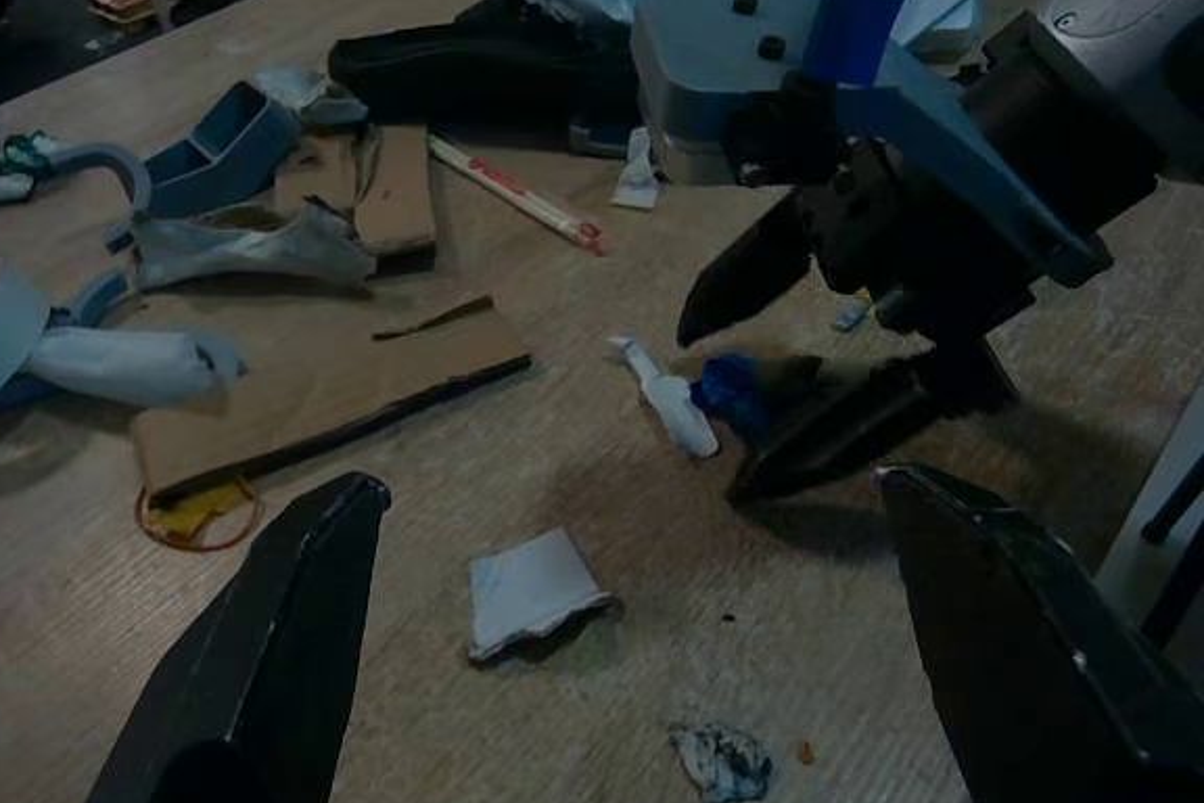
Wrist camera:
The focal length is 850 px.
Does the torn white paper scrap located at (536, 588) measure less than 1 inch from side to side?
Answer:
no
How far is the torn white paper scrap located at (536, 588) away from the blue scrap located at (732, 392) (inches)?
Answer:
4 inches
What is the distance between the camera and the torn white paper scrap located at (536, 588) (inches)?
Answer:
10 inches
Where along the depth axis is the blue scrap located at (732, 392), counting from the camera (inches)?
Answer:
11 inches
